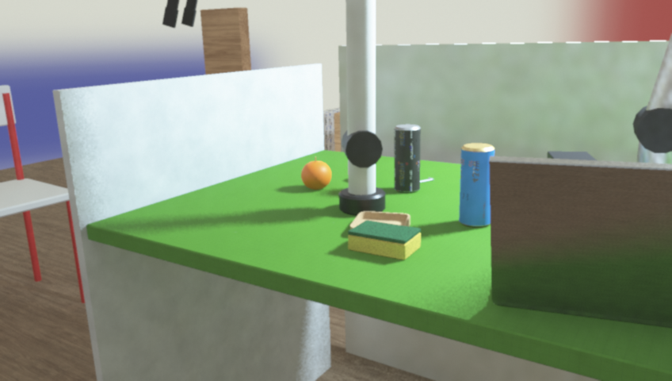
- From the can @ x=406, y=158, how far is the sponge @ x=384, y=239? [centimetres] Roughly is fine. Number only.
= 35
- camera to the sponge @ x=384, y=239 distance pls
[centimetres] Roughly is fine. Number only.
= 84
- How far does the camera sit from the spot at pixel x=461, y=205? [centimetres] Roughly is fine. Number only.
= 97
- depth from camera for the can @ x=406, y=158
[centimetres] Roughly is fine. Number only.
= 115
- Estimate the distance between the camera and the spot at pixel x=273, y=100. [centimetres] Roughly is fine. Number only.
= 143
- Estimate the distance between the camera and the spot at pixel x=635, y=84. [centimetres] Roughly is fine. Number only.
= 127
